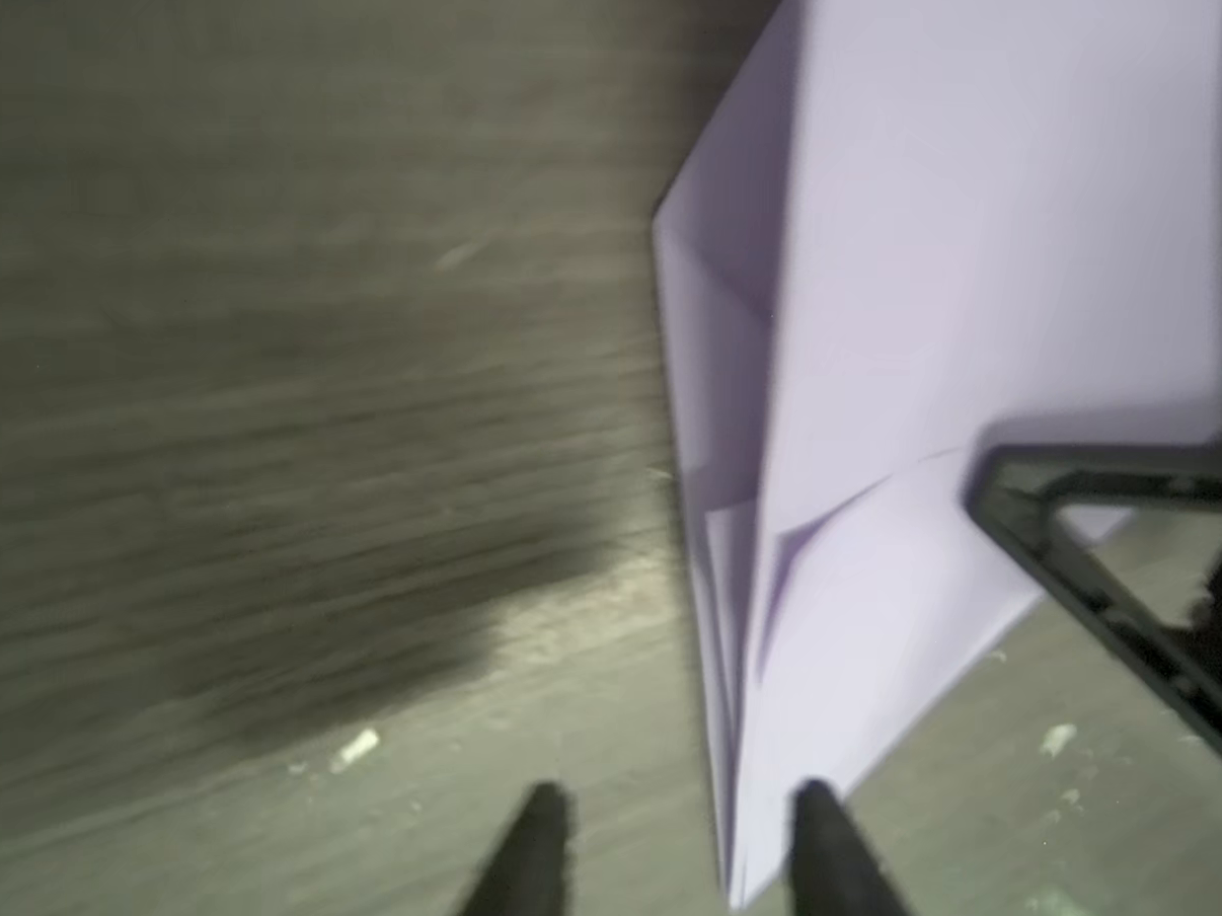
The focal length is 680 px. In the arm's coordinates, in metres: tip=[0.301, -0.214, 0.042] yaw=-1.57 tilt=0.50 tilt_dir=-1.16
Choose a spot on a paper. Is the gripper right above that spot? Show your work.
Paper: at (993, 224)
Spot straight below the gripper: (586, 698)
Gap right in the image ≈ 0.072 m
Gap up in the image ≈ 0.075 m
Image right, in the arm's axes = (cos(yaw), sin(yaw)) = (cos(-1.57), sin(-1.57)) = (0.001, -1.000)
Image up, in the arm's axes = (-sin(yaw), cos(yaw)) = (1.000, 0.001)
Move = gap right · image right + gap up · image up = 0.072 · (0.001, -1.000) + 0.075 · (1.000, 0.001) = (0.075, -0.072) m
Goal = tip + move = (0.301, -0.214) + (0.075, -0.072) = (0.376, -0.286) m
Length of the move = √(0.075² + (-0.072)²) = 0.104 m
Lined up (within 0.02 m)? 0.104 ≥ 0.02, so no
